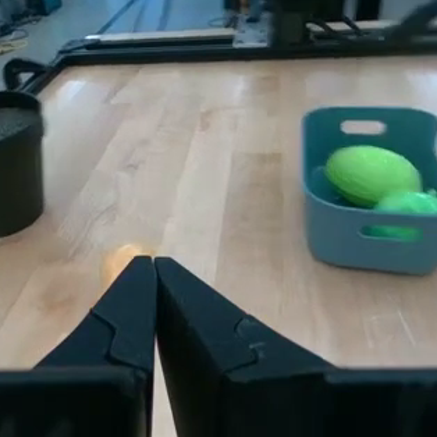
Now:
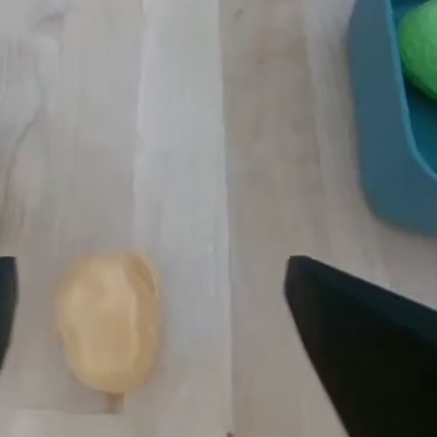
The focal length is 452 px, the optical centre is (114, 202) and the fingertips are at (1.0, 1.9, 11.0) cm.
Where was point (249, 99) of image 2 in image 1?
[242, 204]
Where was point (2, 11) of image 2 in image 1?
[104, 162]
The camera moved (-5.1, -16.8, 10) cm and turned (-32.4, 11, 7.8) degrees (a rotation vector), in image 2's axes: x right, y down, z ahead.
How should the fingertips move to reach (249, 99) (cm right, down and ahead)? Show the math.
Same point in image 1: (242, 204)
Lens distortion: small
With the camera's turn undone = (242, 204) rotated by (32.4, -11, -7.8) degrees = (144, -92)
Parallax in y = -92 − 99 = -191 px
Pixels from centre = -92 − 202 = -294 px
Depth = (focal length × move down − pixels from centre × move ahead) / parallax = (452 × (-16.8) − (-294) × 10) / (-191) = (-7593.6 − (-2940)) / (-191) = -4653.6 / (-191) = 24.4 cm
Right of the camera = (x − centre x) × depth / focal length = (249 − 114) × 24.4 / 452 = 7.3 cm
Down from the camera = (y − centre y) × depth / focal length = (99 − 202) × 24.4 / 452 = -5.6 cm
Offset = (right, down, depth) − fingertips = (7.3, -5.6, 24.4) − (1.0, 1.9, 11.0) = (6.3, -7.5, 13.4) cm
Between the fingers? no
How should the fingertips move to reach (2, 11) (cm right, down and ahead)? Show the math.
Same point in image 1: (104, 162)
Lens distortion: small
With the camera's turn undone = (104, 162) rotated by (32.4, -11, -7.8) degrees = (-29, -141)
Parallax in y = -141 − 11 = -152 px
Pixels from centre = -141 − 202 = -343 px
Depth = (focal length × move down − pixels from centre × move ahead) / parallax = (452 × (-16.8) − (-343) × 10) / (-152) = (-7593.6 − (-3430)) / (-152) = -4163.6 / (-152) = 27.4 cm
Right of the camera = (x − centre x) × depth / focal length = (2 − 114) × 27.4 / 452 = -6.8 cm
Down from the camera = (y − centre y) × depth / focal length = (11 − 202) × 27.4 / 452 = -11.6 cm
Offset = (right, down, depth) − fingertips = (-6.8, -11.6, 27.4) − (1.0, 1.9, 11.0) = (-7.8, -13.5, 16.4) cm
Between the fingers? no
